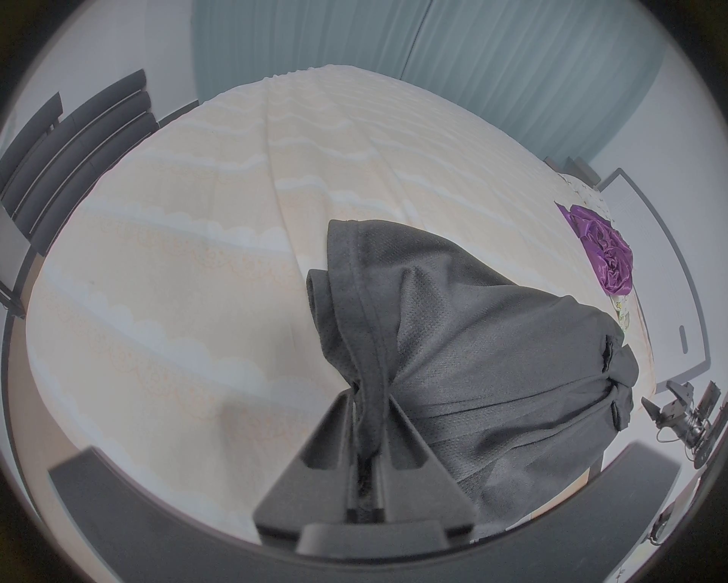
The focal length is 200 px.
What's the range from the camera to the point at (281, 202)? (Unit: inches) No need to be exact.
5 inches
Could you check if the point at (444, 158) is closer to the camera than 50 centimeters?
Yes
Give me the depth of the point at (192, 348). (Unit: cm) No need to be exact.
8 centimeters
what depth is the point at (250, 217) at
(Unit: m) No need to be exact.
0.12 meters
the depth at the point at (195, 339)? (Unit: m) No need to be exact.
0.08 meters
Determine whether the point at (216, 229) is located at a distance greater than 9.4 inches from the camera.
No
